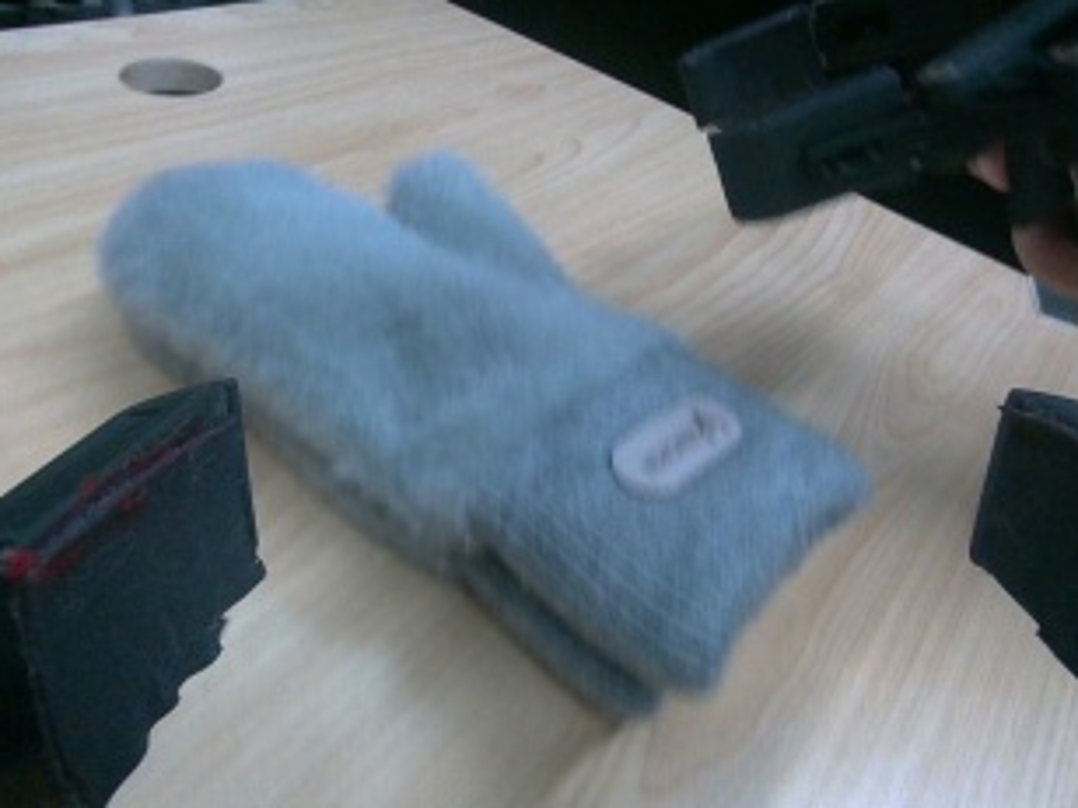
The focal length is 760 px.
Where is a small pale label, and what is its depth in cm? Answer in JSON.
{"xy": [677, 445], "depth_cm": 17.2}
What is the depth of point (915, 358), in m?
0.332
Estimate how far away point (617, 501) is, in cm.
16.1
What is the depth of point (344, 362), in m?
0.191
